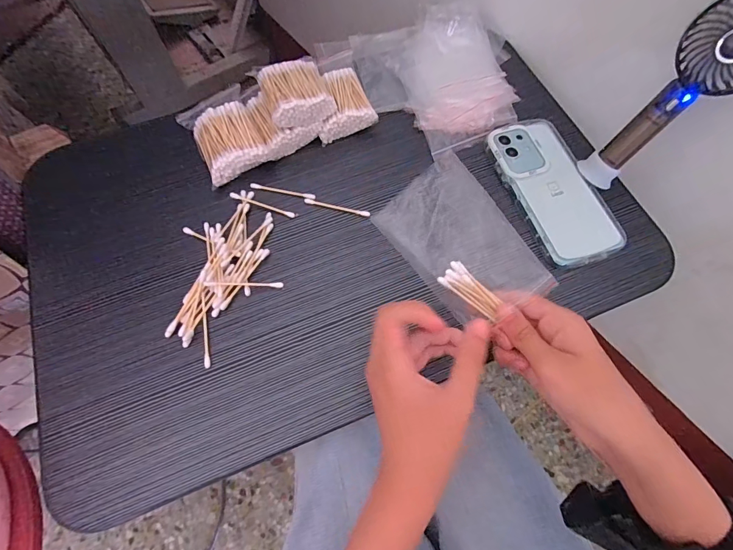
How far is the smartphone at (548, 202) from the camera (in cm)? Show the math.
Opposite edges: (509, 125), (597, 260)
True size parallel to the image plane ≈ 16.6 cm
Size in the image = √((597 - 509)² + (260 - 125)²) = 161 px
Focal length ≈ 380 px
Depth = focal length · true size / size in the image = 380 · 16.6 / 161 = 39.2 cm
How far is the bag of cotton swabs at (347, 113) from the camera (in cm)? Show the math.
Opposite edges: (344, 67), (344, 137)
True size parallel to the image plane ≈ 7.8 cm
Size in the image = 137 - 67 = 70 px
Depth = focal length · true size / size in the image = 380 · 7.8 / 70 = 42.3 cm
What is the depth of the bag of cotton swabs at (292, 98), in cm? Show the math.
Opposite edges: (283, 61), (310, 125)
True size parallel to the image plane ≈ 7.2 cm
Size in the image = √((310 - 283)² + (125 - 61)²) = 69 px
Depth = focal length · true size / size in the image = 380 · 7.2 / 69 = 39.7 cm
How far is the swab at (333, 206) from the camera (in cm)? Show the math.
Opposite edges: (304, 200), (370, 215)
True size parallel to the image plane ≈ 6.9 cm
Size in the image = √((370 - 304)² + (215 - 200)²) = 68 px
Depth = focal length · true size / size in the image = 380 · 6.9 / 68 = 38.6 cm
